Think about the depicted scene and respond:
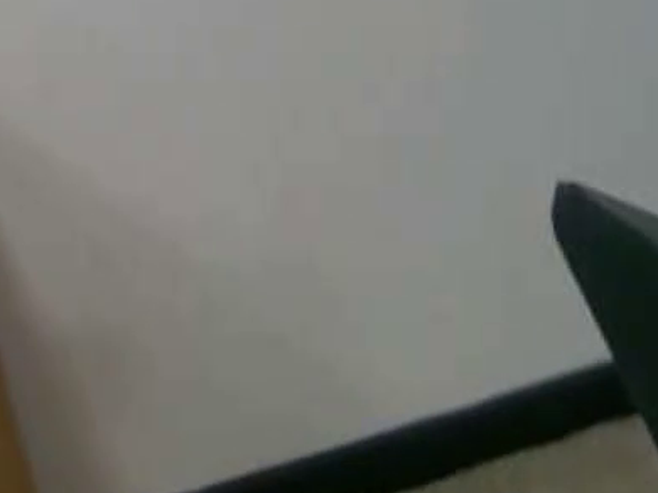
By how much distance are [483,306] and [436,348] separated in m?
0.05

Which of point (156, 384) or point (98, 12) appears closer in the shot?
point (98, 12)

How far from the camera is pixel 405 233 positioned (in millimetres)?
783

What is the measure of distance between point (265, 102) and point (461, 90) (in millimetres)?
172

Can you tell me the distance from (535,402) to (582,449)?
0.180ft

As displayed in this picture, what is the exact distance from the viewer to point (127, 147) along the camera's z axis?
0.70 metres

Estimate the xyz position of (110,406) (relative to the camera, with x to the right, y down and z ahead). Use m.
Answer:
(-0.212, 0.116, 0.780)

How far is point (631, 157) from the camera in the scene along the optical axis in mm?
802

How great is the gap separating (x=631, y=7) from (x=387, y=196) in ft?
0.78

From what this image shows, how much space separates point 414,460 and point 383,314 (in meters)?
0.12

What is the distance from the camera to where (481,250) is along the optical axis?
804 mm

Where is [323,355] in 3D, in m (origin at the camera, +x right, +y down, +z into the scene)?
(-0.010, 0.076, 0.807)

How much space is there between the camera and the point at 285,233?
76.0 cm

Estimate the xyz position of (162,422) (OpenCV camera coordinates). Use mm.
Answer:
(-163, 129, 798)

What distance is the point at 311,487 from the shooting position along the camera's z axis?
33.10 inches

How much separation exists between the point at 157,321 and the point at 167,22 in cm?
21.5

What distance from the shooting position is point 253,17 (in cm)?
69.3

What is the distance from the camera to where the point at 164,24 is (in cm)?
67.9

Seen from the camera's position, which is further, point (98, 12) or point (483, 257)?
point (483, 257)

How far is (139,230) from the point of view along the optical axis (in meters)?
0.73
